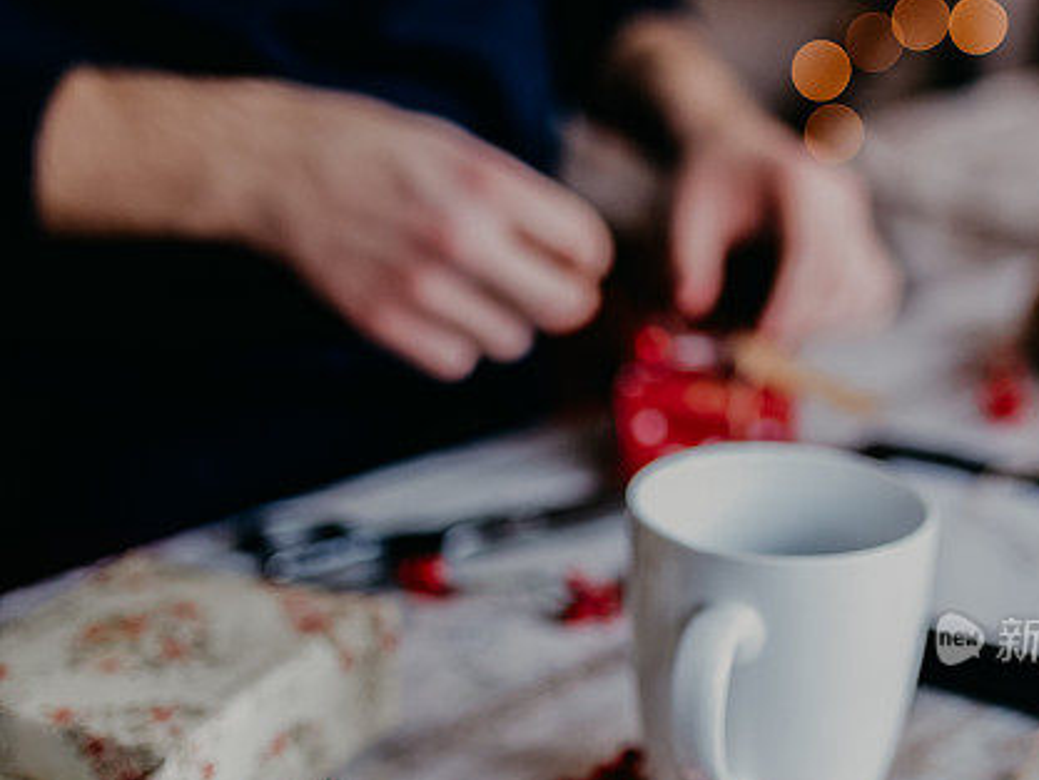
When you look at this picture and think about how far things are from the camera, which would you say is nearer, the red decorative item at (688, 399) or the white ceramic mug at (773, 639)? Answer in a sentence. Of the red decorative item at (688, 399) and the white ceramic mug at (773, 639), the one in front from the camera's view is the white ceramic mug.
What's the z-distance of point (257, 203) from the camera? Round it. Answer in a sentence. Point (257, 203) sits 0.84 meters from the camera.
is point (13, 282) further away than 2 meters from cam No.
